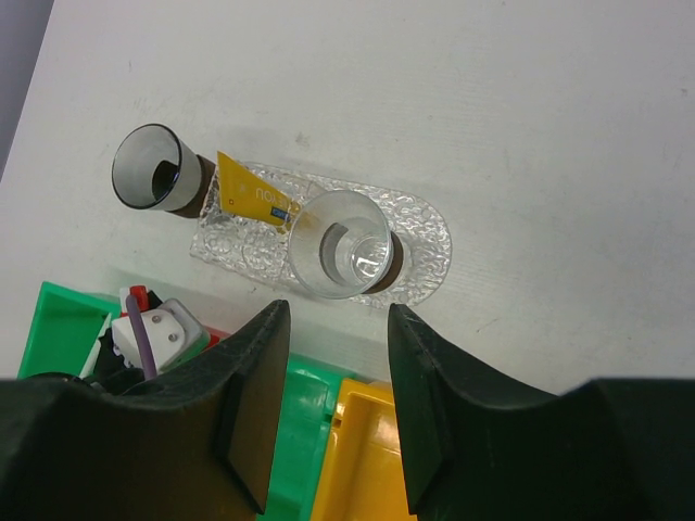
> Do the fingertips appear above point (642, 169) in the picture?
No.
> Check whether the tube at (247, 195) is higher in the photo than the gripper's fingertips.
Yes.
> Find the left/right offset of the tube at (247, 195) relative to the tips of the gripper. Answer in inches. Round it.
Left: 3 in.
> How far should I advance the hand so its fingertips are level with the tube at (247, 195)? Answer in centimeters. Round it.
Approx. 17 cm.
